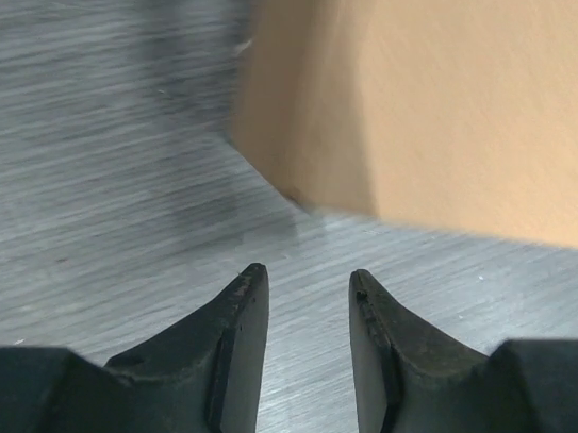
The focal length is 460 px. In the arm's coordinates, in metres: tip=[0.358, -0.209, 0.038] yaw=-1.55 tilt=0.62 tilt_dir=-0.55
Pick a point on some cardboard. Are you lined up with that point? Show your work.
Cardboard: pixel (518, 100)
Spot straight below the gripper: (284, 248)
Gap right in the picture ≈ 0.036 m
Gap up in the picture ≈ 0.058 m
Picture right, in the arm's axes = (cos(yaw), sin(yaw)) = (cos(-1.55), sin(-1.55)) = (0.021, -1.000)
Picture up, in the arm's axes = (-sin(yaw), cos(yaw)) = (1.000, 0.021)
Move = gap right × picture right + gap up × picture up = 0.036 × (0.021, -1.000) + 0.058 × (1.000, 0.021) = (0.059, -0.035) m
New position = tip + move = (0.358, -0.209) + (0.059, -0.035) = (0.417, -0.244) m
Length of the move = √(0.059² + (-0.035)²) = 0.069 m
Lined up (within 0.02 m)? 0.069 ≥ 0.02, so no
